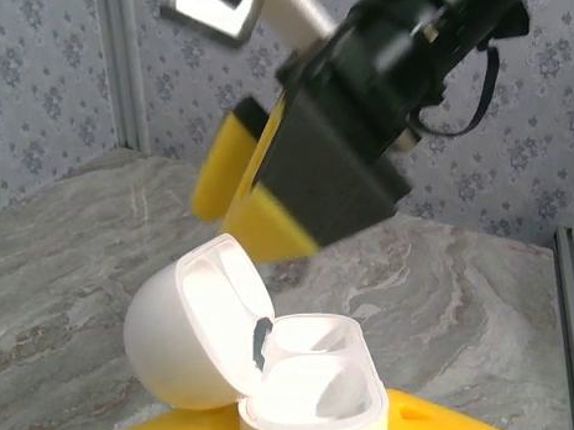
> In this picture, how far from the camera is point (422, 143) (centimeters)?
Approx. 69.9 centimeters
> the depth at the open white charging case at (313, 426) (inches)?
Approx. 2.3 inches
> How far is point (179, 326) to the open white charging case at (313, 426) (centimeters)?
Approx. 2.1 centimeters
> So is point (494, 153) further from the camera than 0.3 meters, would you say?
Yep
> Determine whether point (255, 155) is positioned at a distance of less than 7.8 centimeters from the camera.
Nope
